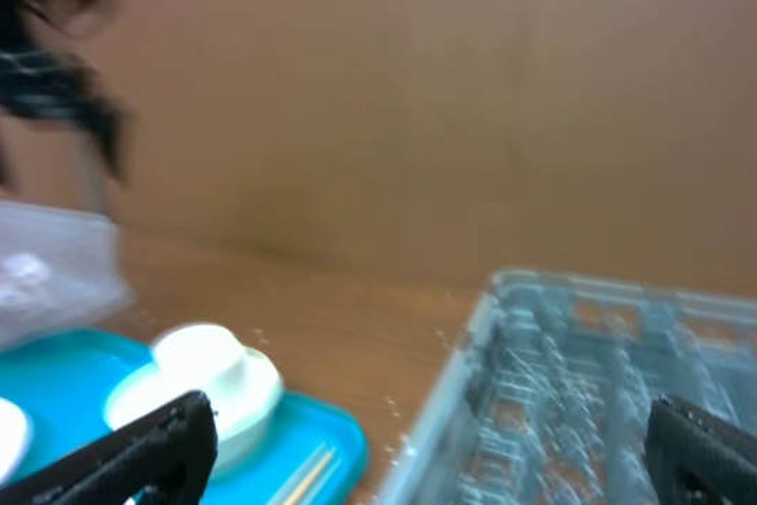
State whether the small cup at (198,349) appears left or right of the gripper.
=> Left
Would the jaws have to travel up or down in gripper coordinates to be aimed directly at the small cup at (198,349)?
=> Down
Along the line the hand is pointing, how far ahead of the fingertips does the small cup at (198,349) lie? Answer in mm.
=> 212 mm
